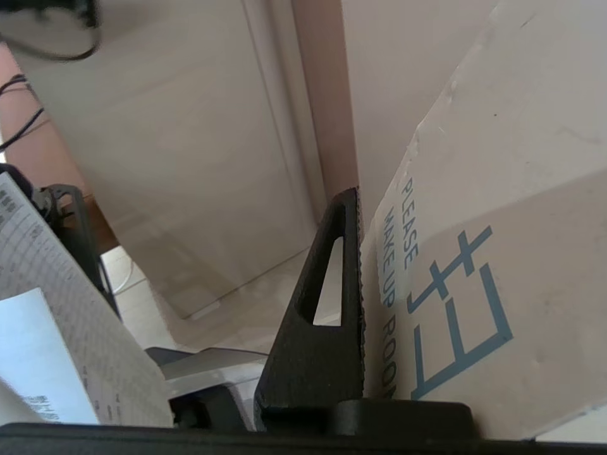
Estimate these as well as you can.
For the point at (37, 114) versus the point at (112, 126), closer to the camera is the point at (112, 126).
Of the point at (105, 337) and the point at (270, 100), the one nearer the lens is the point at (105, 337).
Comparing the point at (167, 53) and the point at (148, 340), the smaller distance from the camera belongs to the point at (167, 53).
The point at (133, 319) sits 45.9 inches from the camera.
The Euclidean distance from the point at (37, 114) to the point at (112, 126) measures 12.1 inches.
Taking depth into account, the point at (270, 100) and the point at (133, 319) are 28.8 inches apart.
